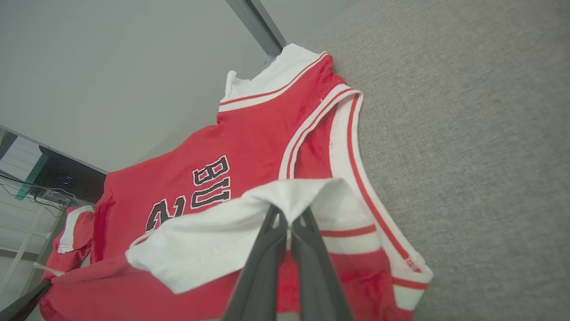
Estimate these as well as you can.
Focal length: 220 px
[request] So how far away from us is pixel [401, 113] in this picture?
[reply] Estimated at 153 mm.
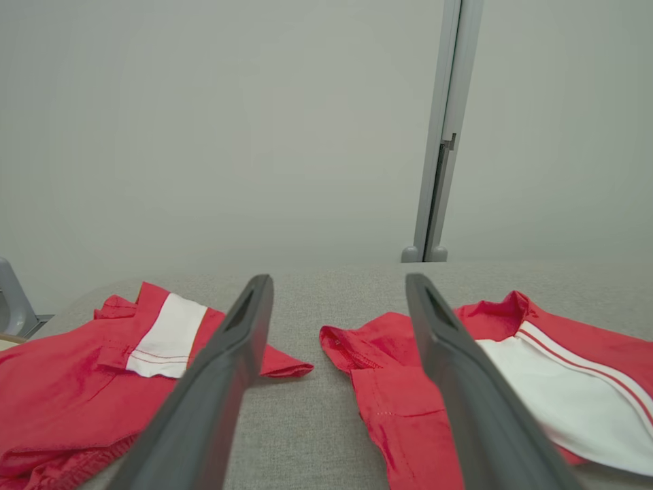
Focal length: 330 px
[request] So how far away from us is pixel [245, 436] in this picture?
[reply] Estimated at 231 mm.
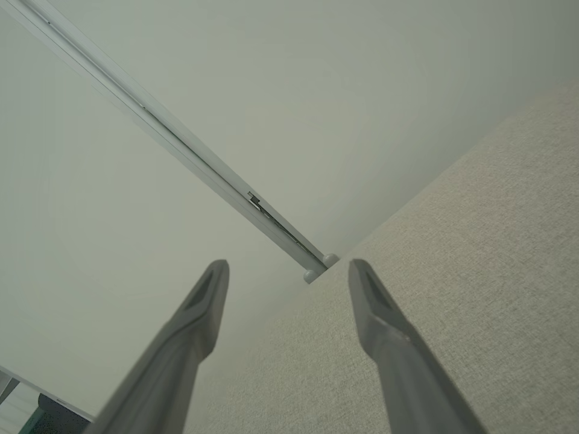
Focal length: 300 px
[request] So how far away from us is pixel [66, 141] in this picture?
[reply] Estimated at 694 mm.
